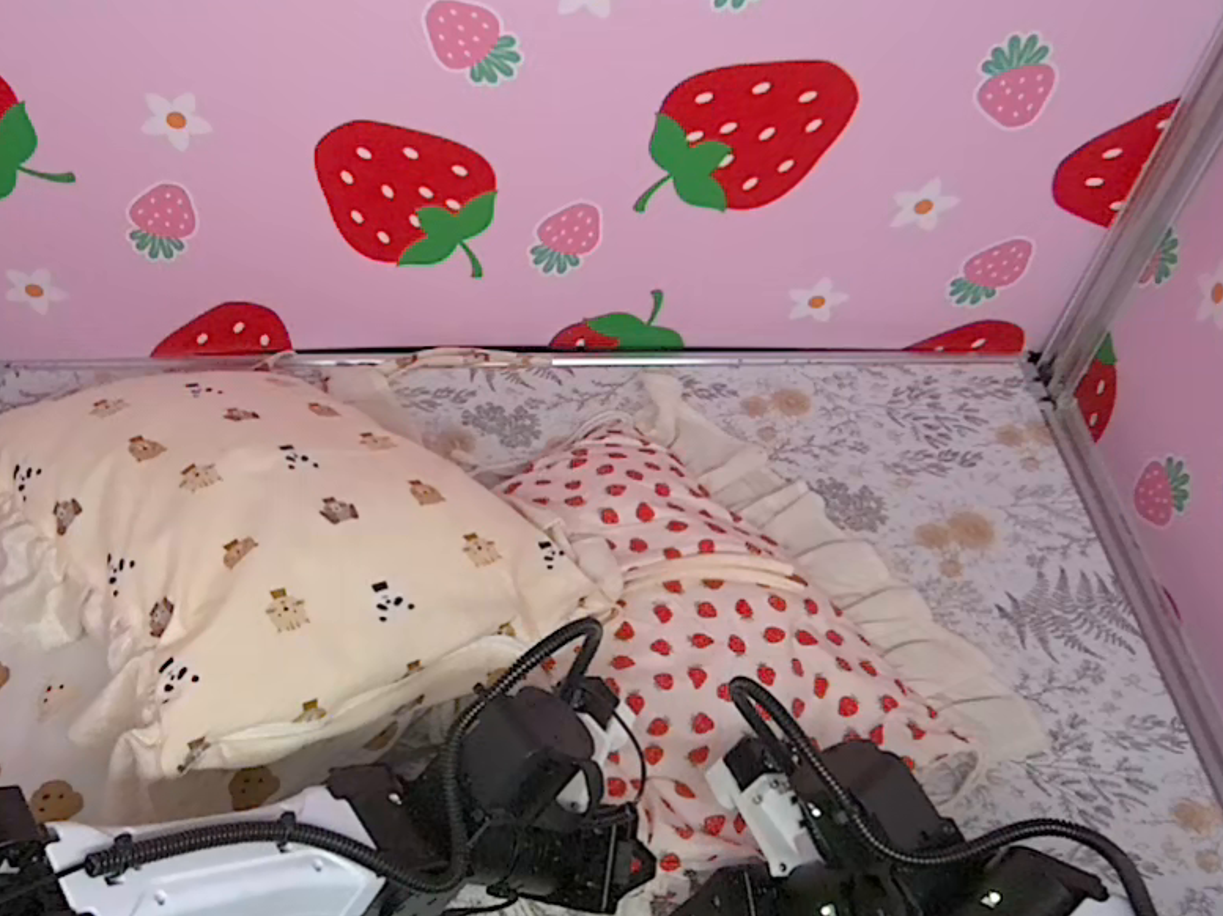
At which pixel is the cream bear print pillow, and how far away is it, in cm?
(232, 570), 79.5 cm
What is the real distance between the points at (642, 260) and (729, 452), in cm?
21.9
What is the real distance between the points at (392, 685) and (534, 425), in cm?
45.0
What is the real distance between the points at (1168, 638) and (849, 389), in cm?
38.2
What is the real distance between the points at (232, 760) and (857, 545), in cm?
65.1
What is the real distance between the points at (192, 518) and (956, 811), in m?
0.649
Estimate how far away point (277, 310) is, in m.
1.246
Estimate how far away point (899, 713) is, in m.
0.931
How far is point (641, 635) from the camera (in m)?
0.918
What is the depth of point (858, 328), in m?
1.280
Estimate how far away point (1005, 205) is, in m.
1.135
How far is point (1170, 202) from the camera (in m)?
1.076
